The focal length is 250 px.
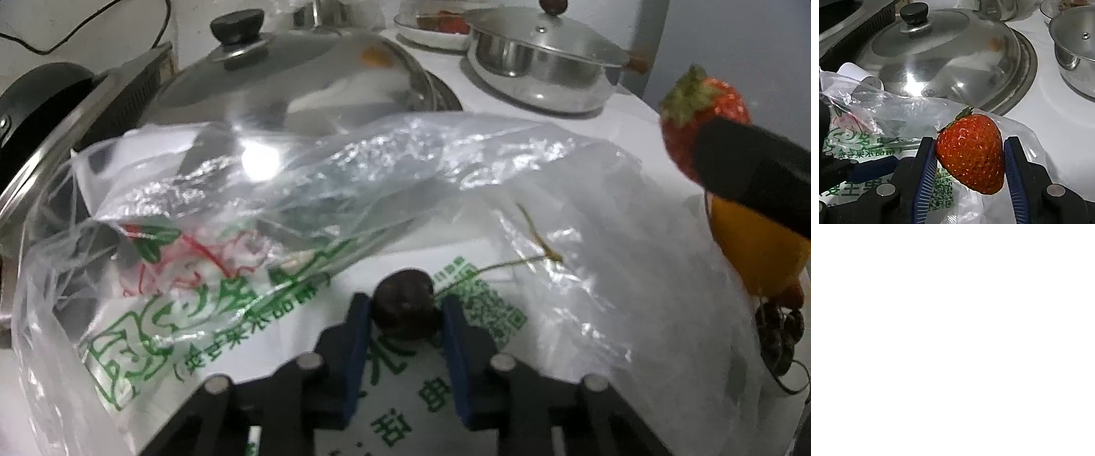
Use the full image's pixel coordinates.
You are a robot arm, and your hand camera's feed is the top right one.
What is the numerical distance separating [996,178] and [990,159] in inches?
0.43

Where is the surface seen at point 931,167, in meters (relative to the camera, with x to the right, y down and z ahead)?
(-0.011, 0.025, 0.106)

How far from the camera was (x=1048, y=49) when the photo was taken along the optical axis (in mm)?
359

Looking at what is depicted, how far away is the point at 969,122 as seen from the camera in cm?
11.7

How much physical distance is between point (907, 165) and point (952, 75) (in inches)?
8.20

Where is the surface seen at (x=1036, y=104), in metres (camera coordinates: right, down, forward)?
(0.093, -0.007, 0.279)

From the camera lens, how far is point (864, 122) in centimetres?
26.1

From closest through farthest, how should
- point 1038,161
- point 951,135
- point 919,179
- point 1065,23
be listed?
point 919,179, point 951,135, point 1038,161, point 1065,23

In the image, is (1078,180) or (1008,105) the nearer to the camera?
(1078,180)

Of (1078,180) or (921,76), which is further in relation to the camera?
(921,76)

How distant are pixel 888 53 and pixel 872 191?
0.267 metres

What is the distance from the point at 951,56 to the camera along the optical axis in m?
0.300

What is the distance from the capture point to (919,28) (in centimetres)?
32.8

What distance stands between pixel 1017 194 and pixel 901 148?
7.81 inches

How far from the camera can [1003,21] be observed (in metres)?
0.461

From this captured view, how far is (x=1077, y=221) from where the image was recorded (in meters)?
0.063

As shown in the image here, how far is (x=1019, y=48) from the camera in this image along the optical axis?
0.334m

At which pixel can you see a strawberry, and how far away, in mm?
(971, 157), 110 mm
